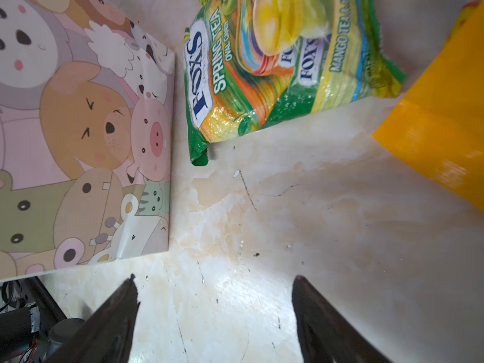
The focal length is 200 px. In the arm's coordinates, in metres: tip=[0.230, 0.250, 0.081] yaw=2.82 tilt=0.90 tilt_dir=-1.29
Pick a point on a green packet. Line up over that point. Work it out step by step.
Green packet: at (265, 76)
Where the gripper would land: (265, 264)
Error right in the picture ≈ 0.023 m
Error up in the picture ≈ 0.113 m
Picture right, in the arm's axes = (cos(yaw), sin(yaw)) = (cos(2.82), sin(2.82)) = (-0.949, 0.316)
Picture up, in the arm's axes = (-sin(yaw), cos(yaw)) = (-0.316, -0.949)
Move = error right × picture right + error up × picture up = 0.023 × (-0.949, 0.316) + 0.113 × (-0.316, -0.949) = (-0.058, -0.100) m
Goal = tip + move = (0.230, 0.250) + (-0.058, -0.100) = (0.172, 0.150) m
Length of the move = √((-0.058)² + (-0.100)²) = 0.116 m
Lined up before moving (within 0.02 m)? 0.116 ≥ 0.02, so no
